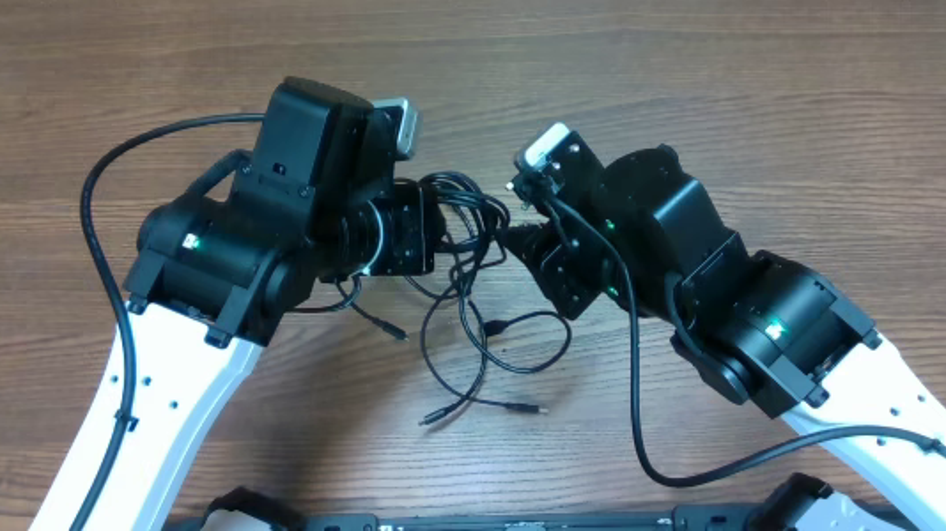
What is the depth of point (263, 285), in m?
0.418
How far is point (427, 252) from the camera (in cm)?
56.4
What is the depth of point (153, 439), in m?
0.396
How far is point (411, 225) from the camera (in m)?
0.568
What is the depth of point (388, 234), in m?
0.564
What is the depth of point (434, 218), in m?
0.654
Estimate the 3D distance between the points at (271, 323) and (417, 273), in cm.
13.7
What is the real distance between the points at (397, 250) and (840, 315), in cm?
28.9
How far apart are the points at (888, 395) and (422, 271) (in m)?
0.296
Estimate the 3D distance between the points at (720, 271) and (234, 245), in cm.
28.2
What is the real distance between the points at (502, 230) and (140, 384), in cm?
32.8
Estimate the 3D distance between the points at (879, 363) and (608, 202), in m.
0.172
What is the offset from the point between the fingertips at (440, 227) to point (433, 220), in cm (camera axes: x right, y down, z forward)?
-0.5, -0.6, -2.3
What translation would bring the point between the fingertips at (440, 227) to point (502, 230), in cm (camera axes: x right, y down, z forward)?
5.1, 0.3, -1.1
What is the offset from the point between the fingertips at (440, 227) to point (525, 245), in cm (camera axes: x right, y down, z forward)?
6.6, 1.2, -7.6
